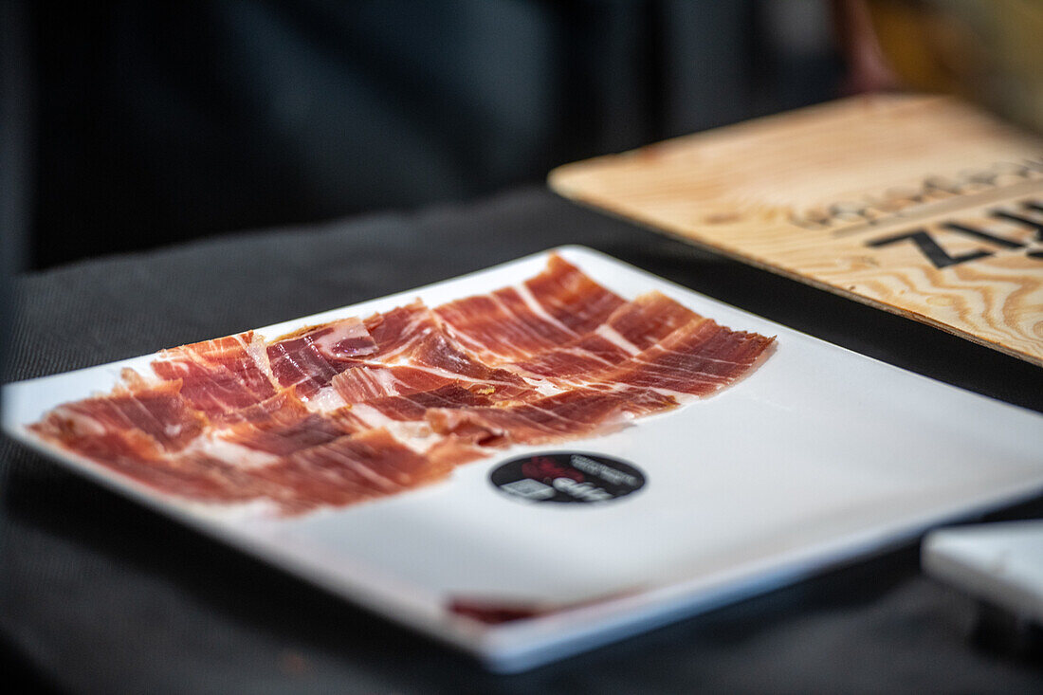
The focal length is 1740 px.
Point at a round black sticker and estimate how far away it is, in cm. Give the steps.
Location: (566, 478)
Edges: (489, 477), (644, 478)
Apparent size = √((644 − 489)² + (478 − 477)²) = 155 px
Real size ≈ 3.9 cm
Distance from the camera = focal length × real size ÷ apparent size = 1740 × 3.9 ÷ 155 = 43.8 cm
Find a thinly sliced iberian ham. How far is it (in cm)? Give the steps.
Location: (400, 395)
Edges: (35, 432), (771, 338)
Apparent size = √((771 − 35)² + (432 − 338)²) = 742 px
Real size ≈ 21.1 cm
Distance from the camera = focal length × real size ÷ apparent size = 1740 × 21.1 ÷ 742 = 49.5 cm
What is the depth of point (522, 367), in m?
0.52
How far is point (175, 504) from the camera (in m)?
0.40
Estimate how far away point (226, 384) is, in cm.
49.1
